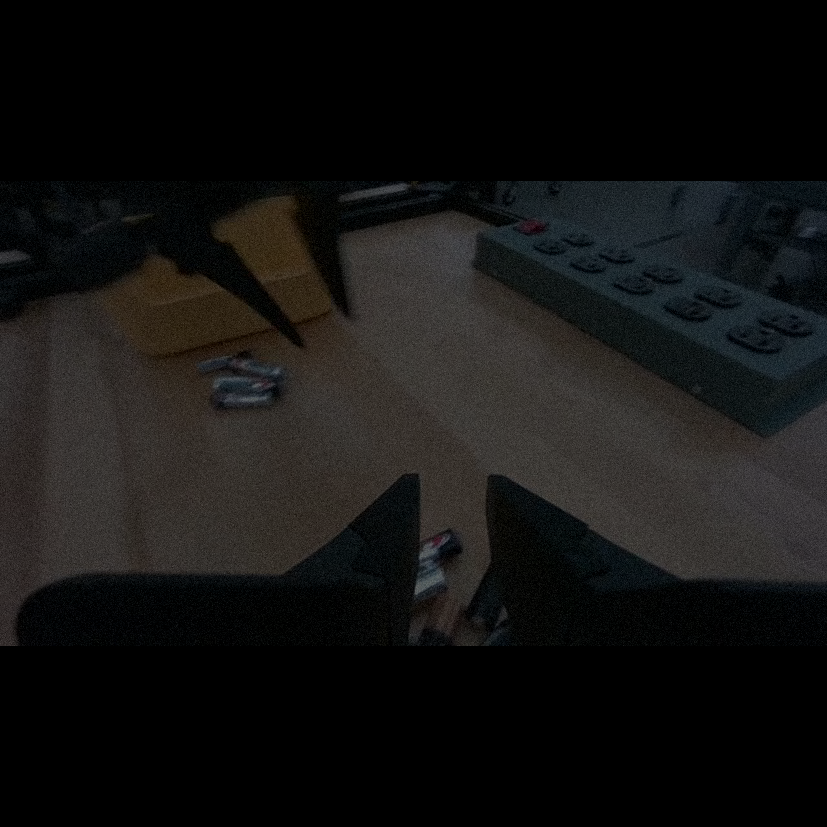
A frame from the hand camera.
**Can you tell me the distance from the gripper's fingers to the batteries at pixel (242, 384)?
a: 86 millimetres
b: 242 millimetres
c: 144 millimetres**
b

